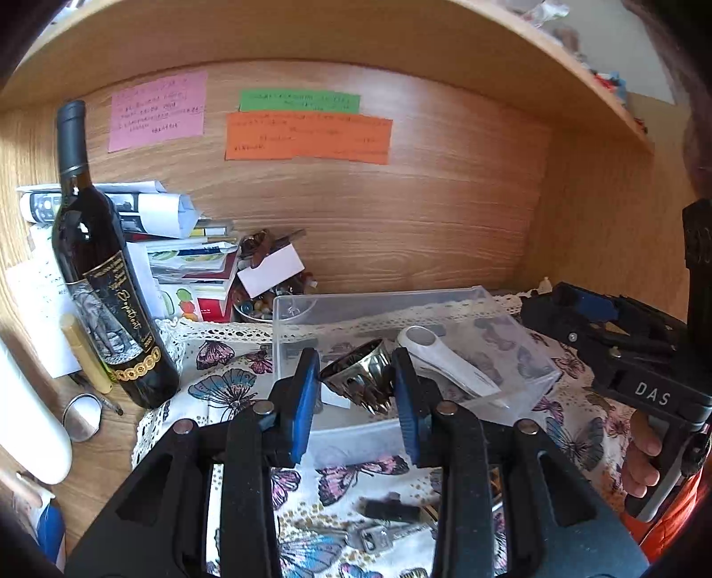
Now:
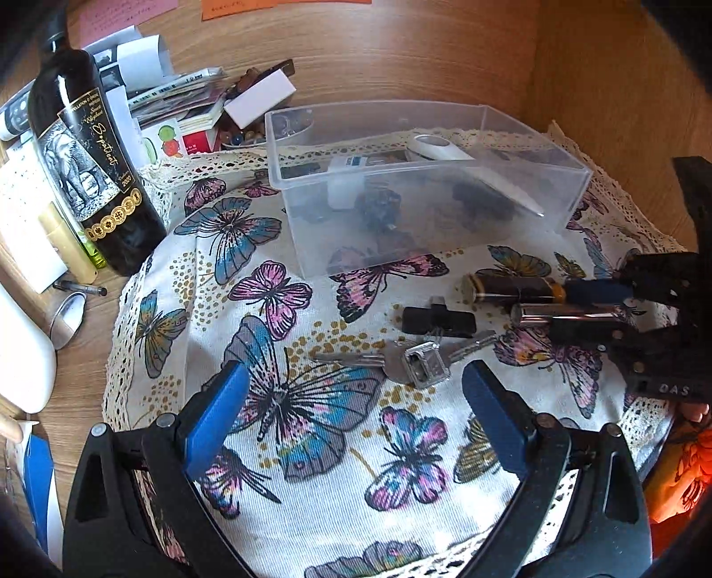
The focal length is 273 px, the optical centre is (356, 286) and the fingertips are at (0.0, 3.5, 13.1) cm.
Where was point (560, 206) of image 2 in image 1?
[526, 402]
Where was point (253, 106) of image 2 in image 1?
[264, 280]
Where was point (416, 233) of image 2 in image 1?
[388, 439]
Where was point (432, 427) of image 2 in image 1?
[373, 577]
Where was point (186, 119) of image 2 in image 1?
[201, 285]
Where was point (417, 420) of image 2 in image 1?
[364, 572]
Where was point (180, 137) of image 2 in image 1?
[196, 300]
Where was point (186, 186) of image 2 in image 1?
[198, 342]
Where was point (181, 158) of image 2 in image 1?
[196, 322]
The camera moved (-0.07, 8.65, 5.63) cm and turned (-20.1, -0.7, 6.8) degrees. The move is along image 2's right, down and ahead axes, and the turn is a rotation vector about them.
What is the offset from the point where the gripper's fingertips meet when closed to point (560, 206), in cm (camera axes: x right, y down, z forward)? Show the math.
In image 1: (526, 402)
Lens distortion: too large to triangulate
Depth ≈ 18.6 cm
Right of the camera ≈ 18.4 cm
Down from the camera ≈ -7.2 cm
Offset = (right, down, depth) − fingertips = (18.4, -7.2, 18.6) − (0.0, 3.5, 13.1) = (18.4, -10.7, 5.5) cm
If I closed now, would that point be between the fingertips? no
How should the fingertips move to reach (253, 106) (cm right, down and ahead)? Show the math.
In image 1: (264, 280)
Lens distortion: too large to triangulate
Depth ≈ 21.9 cm
Right of the camera ≈ -10.4 cm
Down from the camera ≈ -18.3 cm
Offset = (right, down, depth) − fingertips = (-10.4, -18.3, 21.9) − (0.0, 3.5, 13.1) = (-10.4, -21.8, 8.8) cm
If I closed now, would that point be between the fingertips? no
